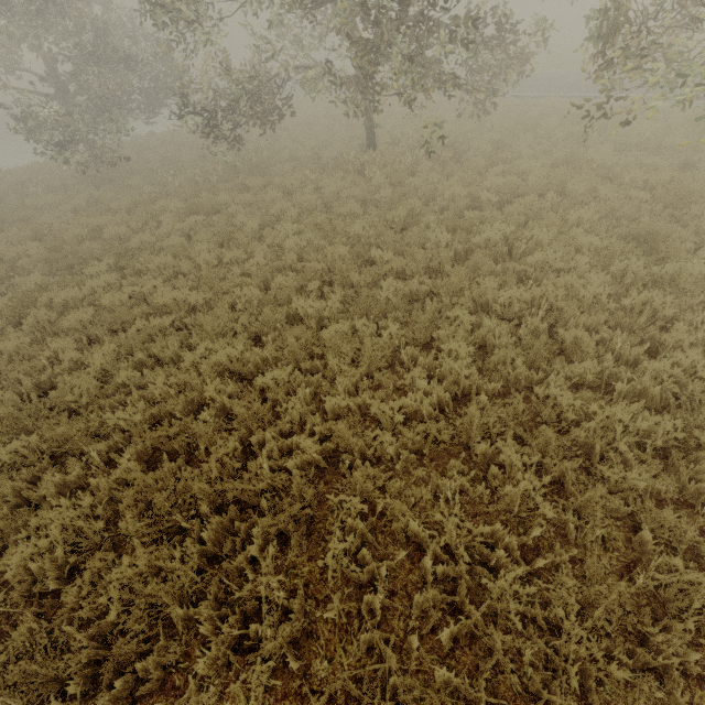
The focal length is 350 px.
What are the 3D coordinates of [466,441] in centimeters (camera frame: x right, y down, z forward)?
(151, 117, 466)

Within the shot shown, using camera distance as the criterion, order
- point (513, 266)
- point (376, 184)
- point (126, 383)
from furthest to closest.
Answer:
point (376, 184)
point (513, 266)
point (126, 383)

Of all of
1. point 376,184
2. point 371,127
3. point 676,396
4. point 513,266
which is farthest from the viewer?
point 371,127

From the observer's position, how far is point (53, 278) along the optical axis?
9.95m

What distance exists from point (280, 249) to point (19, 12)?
52.4 feet

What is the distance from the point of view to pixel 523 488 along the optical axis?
364 cm

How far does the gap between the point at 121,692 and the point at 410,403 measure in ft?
13.6

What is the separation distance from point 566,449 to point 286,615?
3708mm

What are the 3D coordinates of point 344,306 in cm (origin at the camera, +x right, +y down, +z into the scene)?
(-17, -95, 735)

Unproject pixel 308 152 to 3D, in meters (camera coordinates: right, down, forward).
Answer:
(-2.00, -9.20, 16.22)

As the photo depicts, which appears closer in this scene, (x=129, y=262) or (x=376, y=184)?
(x=129, y=262)

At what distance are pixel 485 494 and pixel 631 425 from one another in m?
1.84

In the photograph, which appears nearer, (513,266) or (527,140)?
(513,266)

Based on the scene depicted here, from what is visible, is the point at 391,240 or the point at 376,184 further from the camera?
the point at 376,184

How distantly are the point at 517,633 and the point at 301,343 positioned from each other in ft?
14.8

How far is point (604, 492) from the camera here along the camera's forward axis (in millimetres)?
3508

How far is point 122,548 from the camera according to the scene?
4.25m

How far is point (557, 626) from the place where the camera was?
3.22 m

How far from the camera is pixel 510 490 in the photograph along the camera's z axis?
3725 millimetres

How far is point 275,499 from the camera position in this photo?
4.28 meters

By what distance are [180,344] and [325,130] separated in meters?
17.6

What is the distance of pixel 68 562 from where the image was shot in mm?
4113
